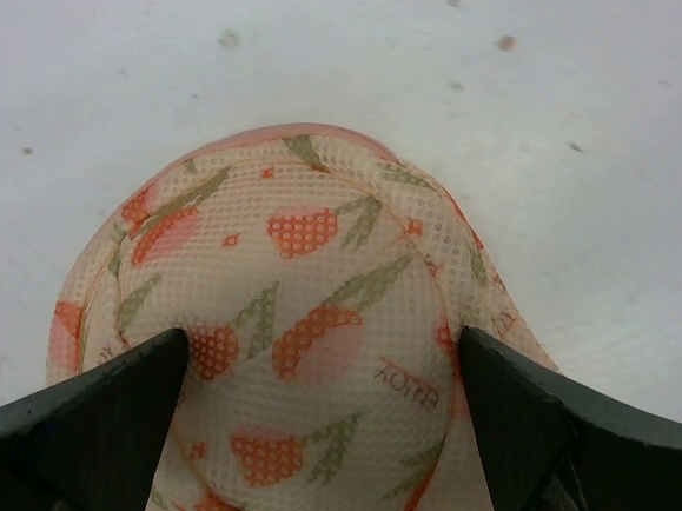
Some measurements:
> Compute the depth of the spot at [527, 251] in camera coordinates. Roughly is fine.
17 cm
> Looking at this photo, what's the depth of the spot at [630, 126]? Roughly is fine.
17 cm
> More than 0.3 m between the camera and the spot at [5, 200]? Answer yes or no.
no
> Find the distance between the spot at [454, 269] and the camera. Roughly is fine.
14 cm
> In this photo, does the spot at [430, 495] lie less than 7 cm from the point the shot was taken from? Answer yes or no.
no
